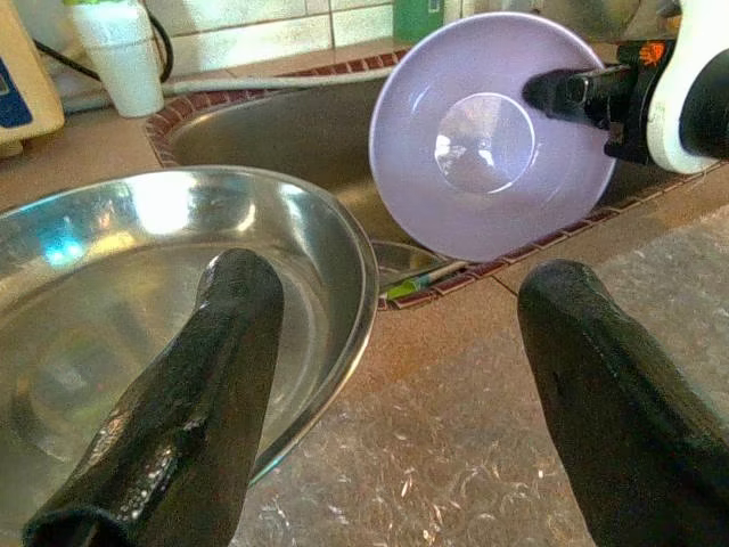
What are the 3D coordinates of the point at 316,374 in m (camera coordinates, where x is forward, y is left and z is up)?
(0.165, 0.019, -0.036)

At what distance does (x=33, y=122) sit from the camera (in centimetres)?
29.1

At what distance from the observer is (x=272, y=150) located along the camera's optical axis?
0.46m

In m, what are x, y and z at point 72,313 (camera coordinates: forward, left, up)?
(0.188, 0.122, -0.016)

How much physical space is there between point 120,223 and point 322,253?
0.10 metres

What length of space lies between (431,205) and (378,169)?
0.04 metres

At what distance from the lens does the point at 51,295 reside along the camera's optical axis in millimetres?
192

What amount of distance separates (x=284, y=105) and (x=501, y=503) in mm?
405

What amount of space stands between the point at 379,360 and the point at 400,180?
0.16 meters

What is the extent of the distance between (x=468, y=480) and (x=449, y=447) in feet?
0.04

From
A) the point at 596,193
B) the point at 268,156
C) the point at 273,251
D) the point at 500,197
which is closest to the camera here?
the point at 273,251

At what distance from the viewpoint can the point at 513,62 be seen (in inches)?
10.71

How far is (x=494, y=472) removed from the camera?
0.445 ft

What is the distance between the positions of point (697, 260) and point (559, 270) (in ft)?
0.51

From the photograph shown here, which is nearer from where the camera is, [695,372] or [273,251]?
[695,372]

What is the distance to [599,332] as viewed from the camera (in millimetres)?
76

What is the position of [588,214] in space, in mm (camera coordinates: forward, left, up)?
(247, -120, 33)

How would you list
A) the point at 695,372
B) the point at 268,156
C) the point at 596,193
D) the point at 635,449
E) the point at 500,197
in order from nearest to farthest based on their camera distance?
the point at 635,449 → the point at 695,372 → the point at 596,193 → the point at 500,197 → the point at 268,156

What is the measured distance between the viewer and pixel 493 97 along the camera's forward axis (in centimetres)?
29.0

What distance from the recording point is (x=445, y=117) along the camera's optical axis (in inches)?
11.88

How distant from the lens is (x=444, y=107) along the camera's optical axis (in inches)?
11.75

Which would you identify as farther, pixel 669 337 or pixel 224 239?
pixel 224 239

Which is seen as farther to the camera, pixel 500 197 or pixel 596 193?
pixel 500 197
